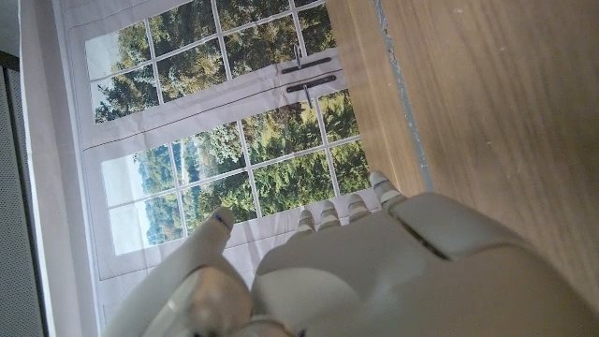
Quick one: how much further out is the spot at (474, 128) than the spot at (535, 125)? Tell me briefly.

Approximately 41 millimetres.

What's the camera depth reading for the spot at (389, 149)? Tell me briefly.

Maybe 324 millimetres.

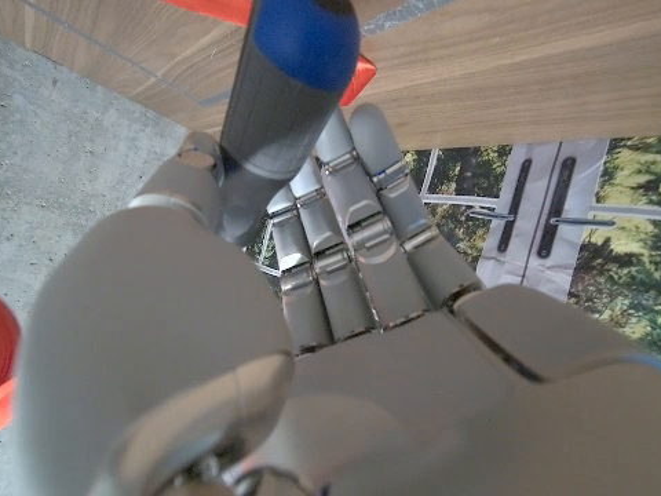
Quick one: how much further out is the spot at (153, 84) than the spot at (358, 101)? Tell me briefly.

Approximately 128 millimetres.

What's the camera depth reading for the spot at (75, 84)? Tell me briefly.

Maybe 630 millimetres.

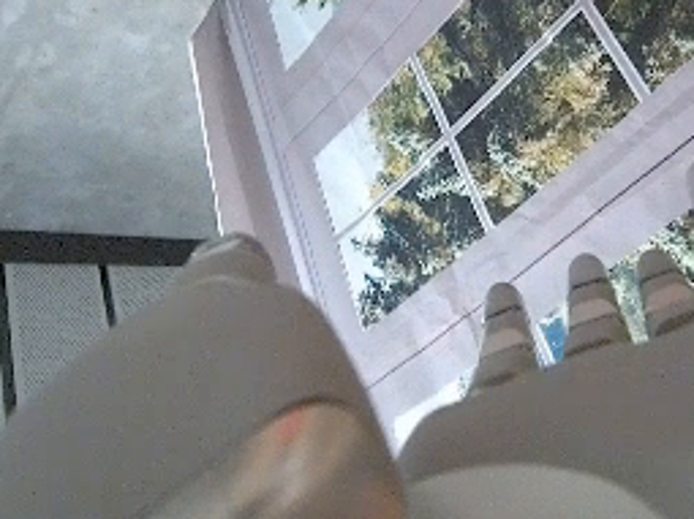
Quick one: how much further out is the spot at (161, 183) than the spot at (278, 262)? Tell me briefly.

Approximately 721 millimetres.

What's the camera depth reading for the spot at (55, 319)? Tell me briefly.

Maybe 1525 millimetres.

